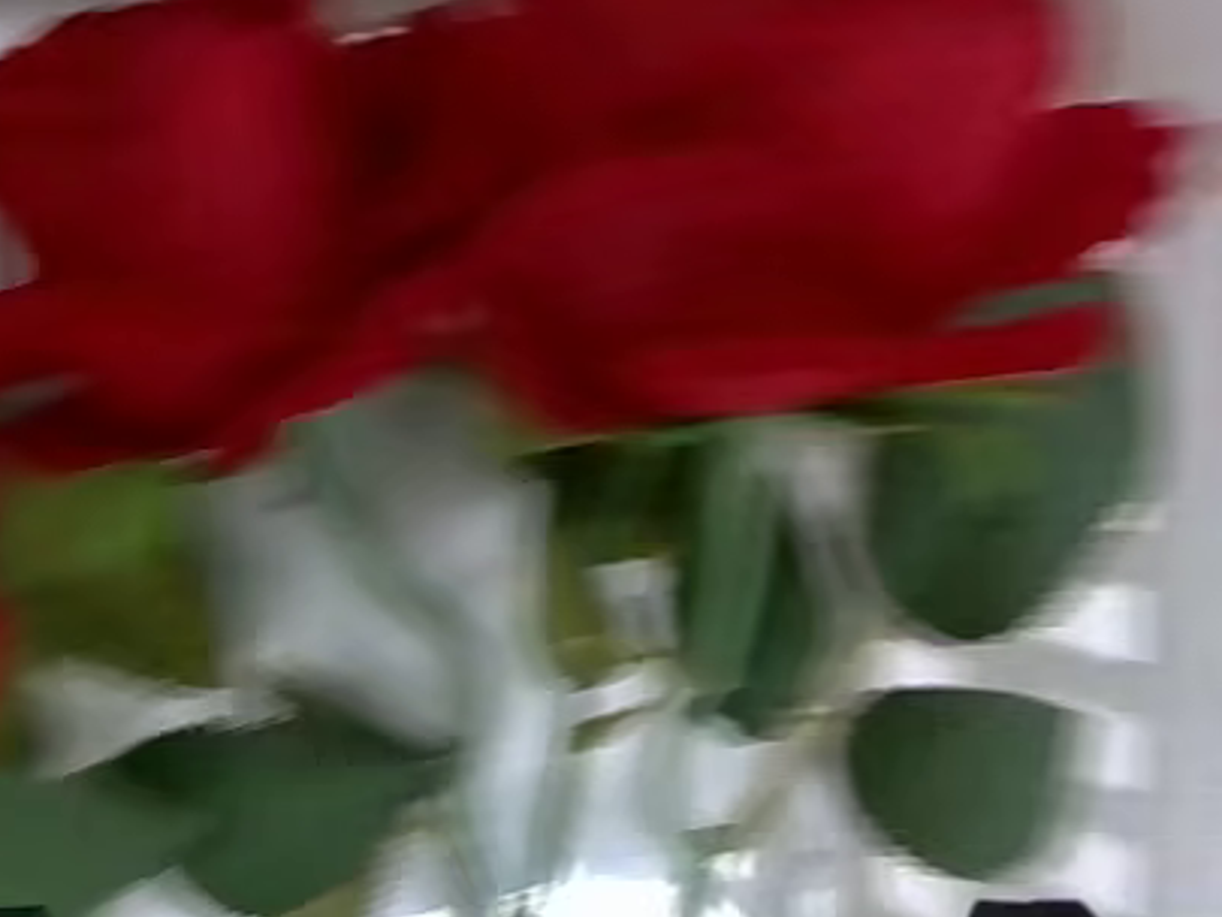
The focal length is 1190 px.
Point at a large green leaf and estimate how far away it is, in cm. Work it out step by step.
Pixel: (936, 776)
Edge pixels: (939, 866), (966, 693)
Size in the image = √((966 - 939)² + (866 - 693)²) = 175 px
Actual size ≈ 2.8 cm
Distance = focal length × actual size / size in the image = 1190 × 2.8 / 175 = 19.0 cm
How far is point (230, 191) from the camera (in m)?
0.14
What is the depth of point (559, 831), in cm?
25.5
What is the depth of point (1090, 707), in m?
0.23
